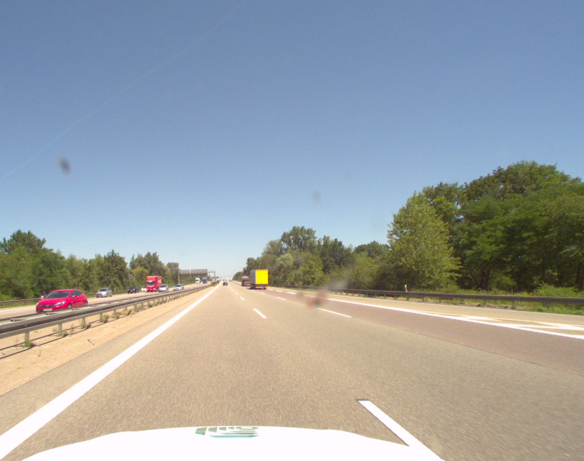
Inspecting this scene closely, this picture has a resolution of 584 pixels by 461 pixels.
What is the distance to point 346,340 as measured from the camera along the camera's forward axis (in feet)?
33.9

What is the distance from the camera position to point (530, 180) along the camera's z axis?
82.1 meters

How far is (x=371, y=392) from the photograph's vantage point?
5.41 meters

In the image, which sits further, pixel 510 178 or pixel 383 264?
pixel 510 178

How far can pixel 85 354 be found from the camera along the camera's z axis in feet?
24.6

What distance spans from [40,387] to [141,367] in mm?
1786

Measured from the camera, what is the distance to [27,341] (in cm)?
958

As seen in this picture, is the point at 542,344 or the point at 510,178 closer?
the point at 542,344

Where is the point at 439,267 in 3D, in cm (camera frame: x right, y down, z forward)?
(1436, 395, 4259)

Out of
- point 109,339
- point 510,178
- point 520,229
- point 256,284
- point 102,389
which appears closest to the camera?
point 102,389

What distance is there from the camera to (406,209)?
42794 mm

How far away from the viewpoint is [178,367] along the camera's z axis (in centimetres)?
651

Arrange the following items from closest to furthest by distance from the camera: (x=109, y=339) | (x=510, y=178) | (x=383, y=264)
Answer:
(x=109, y=339) → (x=383, y=264) → (x=510, y=178)

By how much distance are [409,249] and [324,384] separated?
34.4 m

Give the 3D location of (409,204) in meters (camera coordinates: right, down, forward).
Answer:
(11.17, -2.35, 42.18)

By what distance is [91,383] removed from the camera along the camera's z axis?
5.48m

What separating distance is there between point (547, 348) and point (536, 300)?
53.7 ft

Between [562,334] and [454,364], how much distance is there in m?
6.30

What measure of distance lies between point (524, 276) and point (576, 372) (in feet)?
159

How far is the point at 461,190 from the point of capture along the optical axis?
8643 centimetres

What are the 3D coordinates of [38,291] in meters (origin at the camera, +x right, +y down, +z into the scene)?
(-39.63, 9.19, 54.05)

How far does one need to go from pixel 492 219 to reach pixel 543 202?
18.0ft

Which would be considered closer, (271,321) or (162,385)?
(162,385)
